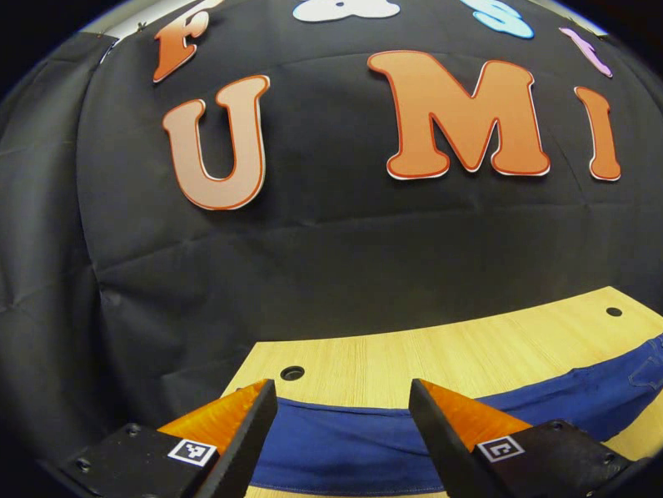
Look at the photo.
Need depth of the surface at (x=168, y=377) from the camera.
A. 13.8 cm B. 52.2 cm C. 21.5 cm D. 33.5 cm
D
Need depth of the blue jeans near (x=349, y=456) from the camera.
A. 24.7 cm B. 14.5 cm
B
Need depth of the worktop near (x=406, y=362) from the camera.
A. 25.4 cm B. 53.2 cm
A
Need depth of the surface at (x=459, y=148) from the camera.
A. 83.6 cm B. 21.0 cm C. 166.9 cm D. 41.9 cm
B
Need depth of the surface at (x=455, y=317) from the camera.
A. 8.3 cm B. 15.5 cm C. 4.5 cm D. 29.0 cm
D
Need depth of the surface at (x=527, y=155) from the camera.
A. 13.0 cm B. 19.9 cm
B
